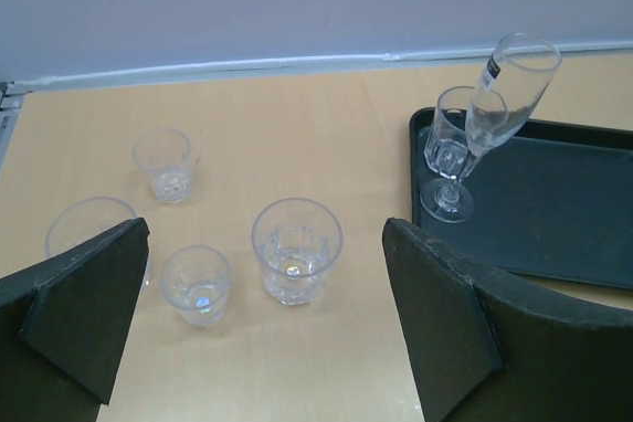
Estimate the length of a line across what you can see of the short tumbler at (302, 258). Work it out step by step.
Real size ≈ 10.4 cm
Edge pixels: (285, 198), (314, 297)
Apparent size = √((314 − 285)² + (297 − 198)²) = 103 px
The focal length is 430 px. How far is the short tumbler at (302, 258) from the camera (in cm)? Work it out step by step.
Distance = focal length × real size / apparent size = 430 × 10.4 / 103 = 43.4 cm
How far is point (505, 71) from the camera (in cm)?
36.0
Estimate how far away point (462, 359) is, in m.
0.089
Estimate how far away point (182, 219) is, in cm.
50.7
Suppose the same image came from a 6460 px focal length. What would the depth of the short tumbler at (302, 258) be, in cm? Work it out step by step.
Distance = focal length × real size / apparent size = 6460 × 10.4 / 103 = 652.3 cm
